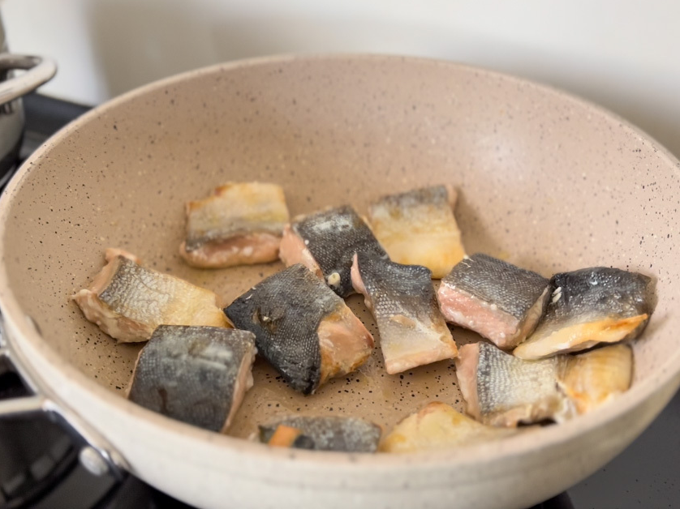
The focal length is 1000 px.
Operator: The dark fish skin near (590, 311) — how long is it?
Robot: roughly 0.064 metres
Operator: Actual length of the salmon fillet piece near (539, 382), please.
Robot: roughly 0.068 metres
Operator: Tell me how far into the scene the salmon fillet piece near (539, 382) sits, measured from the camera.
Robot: roughly 0.397 metres
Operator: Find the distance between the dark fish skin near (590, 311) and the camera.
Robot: roughly 0.408 metres
